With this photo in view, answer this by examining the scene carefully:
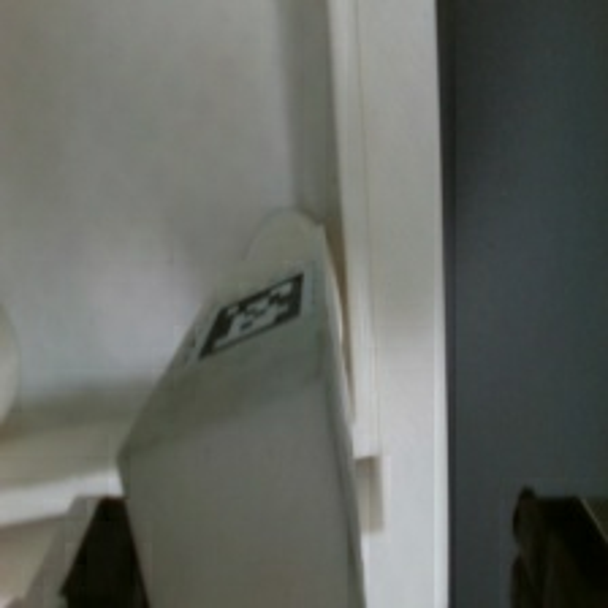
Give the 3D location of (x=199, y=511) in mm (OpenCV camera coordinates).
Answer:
(-16, 17, 62)

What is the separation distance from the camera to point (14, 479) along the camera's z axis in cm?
14.0

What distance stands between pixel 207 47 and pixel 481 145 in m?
0.093

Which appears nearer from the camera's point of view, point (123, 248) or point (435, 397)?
point (435, 397)

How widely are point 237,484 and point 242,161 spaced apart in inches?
3.69

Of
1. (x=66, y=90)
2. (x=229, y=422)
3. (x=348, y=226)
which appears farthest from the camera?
(x=66, y=90)

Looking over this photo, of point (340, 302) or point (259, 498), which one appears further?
point (340, 302)

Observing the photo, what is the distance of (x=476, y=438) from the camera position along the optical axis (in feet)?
0.531

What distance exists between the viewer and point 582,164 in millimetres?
147

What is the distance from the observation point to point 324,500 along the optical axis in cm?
6.3

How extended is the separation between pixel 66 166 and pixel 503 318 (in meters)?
0.155

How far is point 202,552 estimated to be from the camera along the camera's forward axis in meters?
0.063

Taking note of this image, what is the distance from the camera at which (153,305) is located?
0.152m

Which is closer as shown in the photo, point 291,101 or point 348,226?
point 348,226

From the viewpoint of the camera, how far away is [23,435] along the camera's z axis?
15.9 cm

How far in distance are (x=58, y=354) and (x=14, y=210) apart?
3.1 centimetres

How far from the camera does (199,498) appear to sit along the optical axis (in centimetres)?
6.2

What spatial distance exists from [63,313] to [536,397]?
172 millimetres

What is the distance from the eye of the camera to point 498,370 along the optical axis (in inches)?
6.22

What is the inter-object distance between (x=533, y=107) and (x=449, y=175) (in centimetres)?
3.0

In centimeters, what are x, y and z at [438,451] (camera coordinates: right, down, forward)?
(4.0, 2.6, 13.1)

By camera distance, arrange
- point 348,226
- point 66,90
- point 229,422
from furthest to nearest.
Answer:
point 66,90 > point 348,226 > point 229,422

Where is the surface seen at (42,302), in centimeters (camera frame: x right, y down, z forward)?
(-9.4, 0.1, 15.2)
